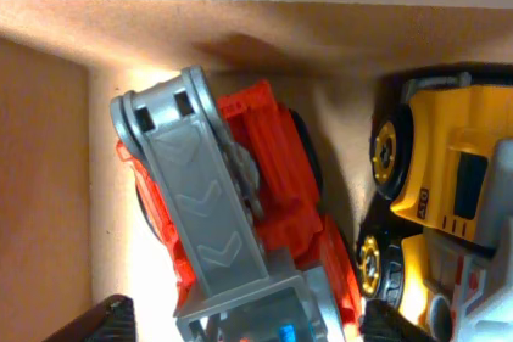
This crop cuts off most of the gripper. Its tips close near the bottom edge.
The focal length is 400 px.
Q: Along the approach direction, how far must the gripper still advance to reach the yellow truck located at (469, 150) (cm)? Roughly is fine. Say it as you would aloud.
A: three centimetres
Q: How should I move — left/right, up/down — so the gripper aims at the red fire truck located at (227, 224) (cm)? Roughly is fine. Say it as you would aloud.
A: left zero centimetres / up two centimetres
Q: To get the tool pointing straight at the yellow truck located at (469, 150), which way do I go and by how much (cm)? Roughly is fine. Say it as you would aloud.
A: right six centimetres / up four centimetres
